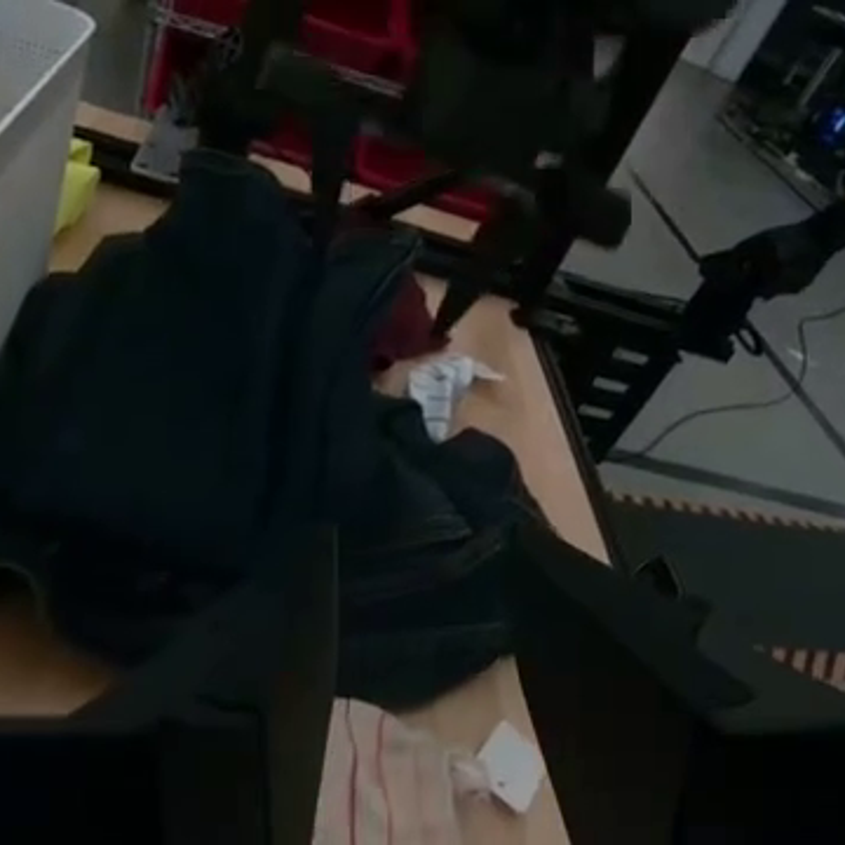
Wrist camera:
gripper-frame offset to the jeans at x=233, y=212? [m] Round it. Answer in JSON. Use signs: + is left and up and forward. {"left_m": 0.09, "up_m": 0.02, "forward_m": 0.41}
